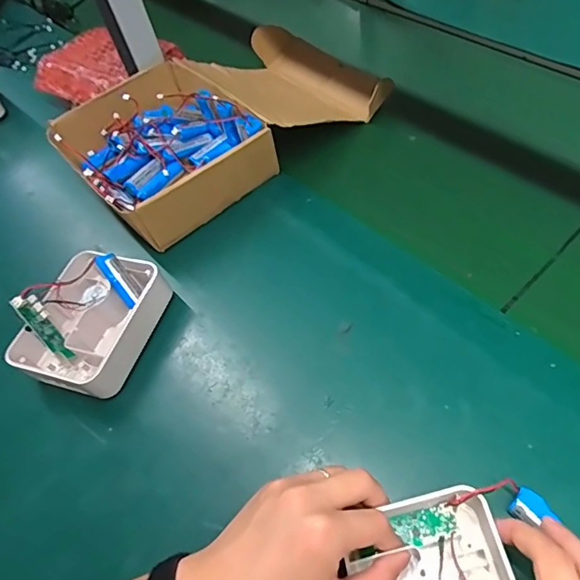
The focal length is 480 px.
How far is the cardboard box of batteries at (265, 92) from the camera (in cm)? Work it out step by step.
Edges: (118, 216), (355, 67)
Physical span ~ 36.3 cm
Span in the image = sqrt((355 - 118)**2 + (216 - 67)**2) = 280 px
Depth = focal length * physical span / span in the image = 480 * 36.3 / 280 = 62.2 cm
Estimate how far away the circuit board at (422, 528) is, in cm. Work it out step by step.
Edges: (393, 530), (455, 514)
Physical span ~ 4.4 cm
Span in the image = sqrt((455 - 393)**2 + (530 - 514)**2) = 64 px
Depth = focal length * physical span / span in the image = 480 * 4.4 / 64 = 33.0 cm
